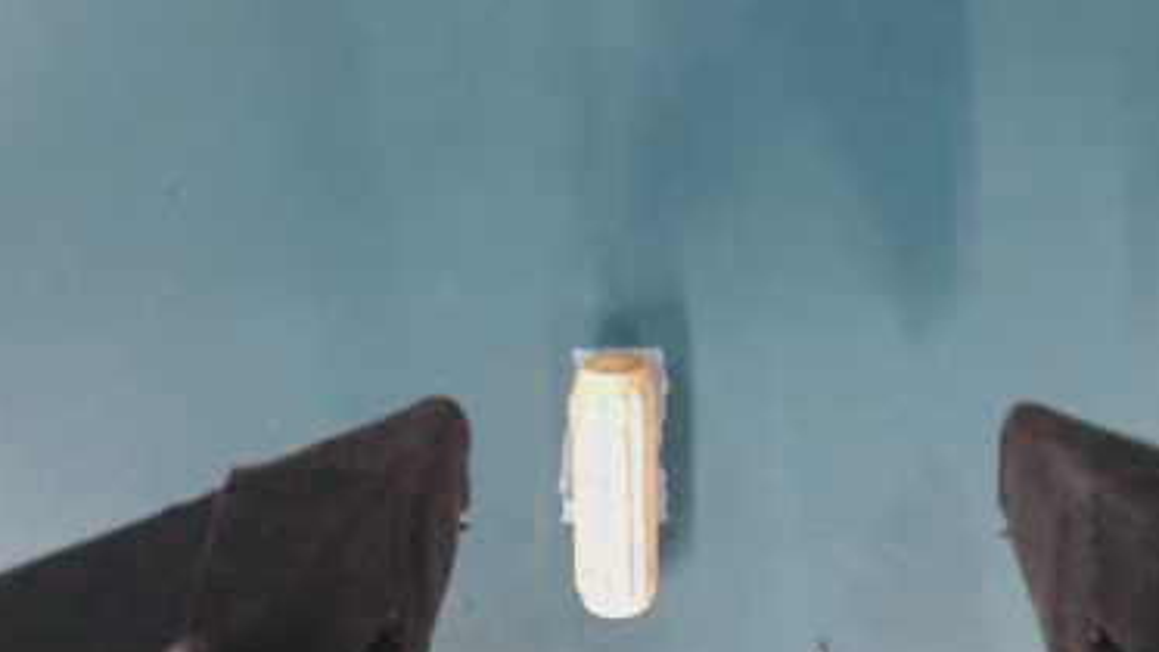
### What's the z-distance of the rod at (613, 485) from the camera?
183 millimeters

### How long is the rod at (613, 485) please?
25 millimeters

